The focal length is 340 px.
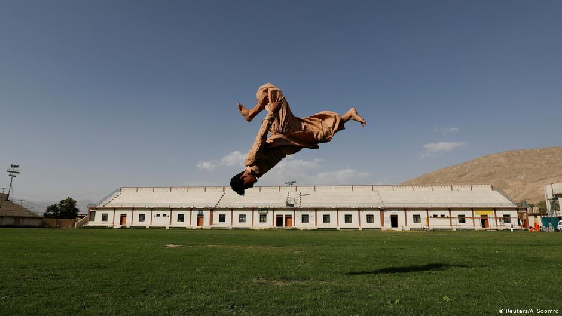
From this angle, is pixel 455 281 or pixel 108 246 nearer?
pixel 455 281

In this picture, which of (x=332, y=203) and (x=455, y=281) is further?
(x=332, y=203)

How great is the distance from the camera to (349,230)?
5706cm

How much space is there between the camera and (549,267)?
12.3 m

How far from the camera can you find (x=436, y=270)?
38.3ft

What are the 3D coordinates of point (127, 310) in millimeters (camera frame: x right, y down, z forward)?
(-3177, 3159, 7012)

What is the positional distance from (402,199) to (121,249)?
56.4 metres

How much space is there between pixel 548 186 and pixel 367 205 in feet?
99.5

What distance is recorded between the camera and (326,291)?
855cm

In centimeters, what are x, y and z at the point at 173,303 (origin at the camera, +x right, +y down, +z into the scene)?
(-241, 324, 755)

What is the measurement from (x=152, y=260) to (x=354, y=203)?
53.9 meters

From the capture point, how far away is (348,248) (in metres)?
20.2

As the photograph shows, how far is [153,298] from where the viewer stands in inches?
313

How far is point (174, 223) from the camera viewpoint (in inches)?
2584

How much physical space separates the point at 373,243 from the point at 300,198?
44651mm

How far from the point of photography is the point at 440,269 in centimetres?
1209

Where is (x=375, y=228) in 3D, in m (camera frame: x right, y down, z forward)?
(16.92, 12.60, 60.44)

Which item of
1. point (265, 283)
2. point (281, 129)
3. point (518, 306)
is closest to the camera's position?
point (281, 129)

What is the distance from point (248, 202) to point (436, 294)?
197ft

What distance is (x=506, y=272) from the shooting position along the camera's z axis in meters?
11.3

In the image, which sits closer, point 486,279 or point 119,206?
point 486,279

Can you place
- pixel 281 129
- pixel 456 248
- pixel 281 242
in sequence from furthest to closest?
1. pixel 281 242
2. pixel 456 248
3. pixel 281 129

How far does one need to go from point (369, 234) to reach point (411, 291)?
109ft
